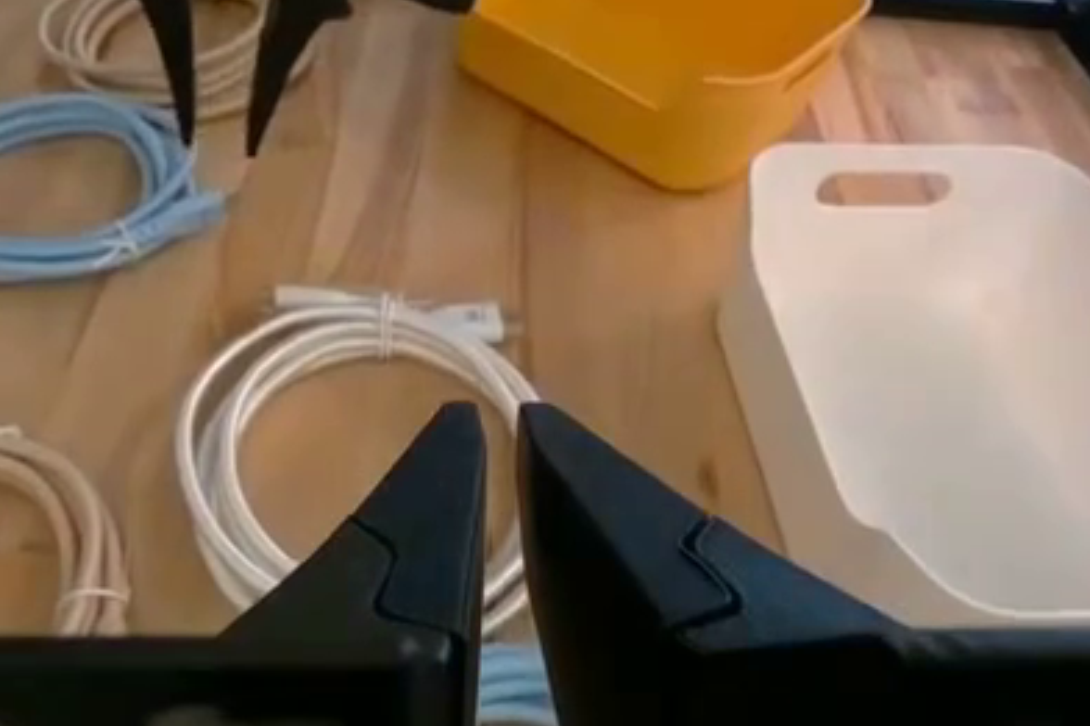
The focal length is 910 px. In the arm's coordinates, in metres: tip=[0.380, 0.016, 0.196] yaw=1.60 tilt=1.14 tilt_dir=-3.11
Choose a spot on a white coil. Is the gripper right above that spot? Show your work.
White coil: at (340, 429)
Going straight down, the gripper lands: below the picture
Offset right in the picture ≈ -0.047 m
Offset up in the picture ≈ 0.148 m
Picture right, in the arm's axes = (cos(yaw), sin(yaw)) = (cos(1.60), sin(1.60)) = (-0.029, 1.000)
Picture up, in the arm's axes = (-sin(yaw), cos(yaw)) = (-1.000, -0.029)
Move = offset right × picture right + offset up × picture up = -0.047 × (-0.029, 1.000) + 0.148 × (-1.000, -0.029) = (-0.147, -0.051) m
Goal = tip + move = (0.380, 0.016) + (-0.147, -0.051) = (0.233, -0.035) m
Distance to move = √((-0.147)² + (-0.051)²) = 0.156 m
Lined up (within 0.02 m)? 0.156 ≥ 0.02, so no
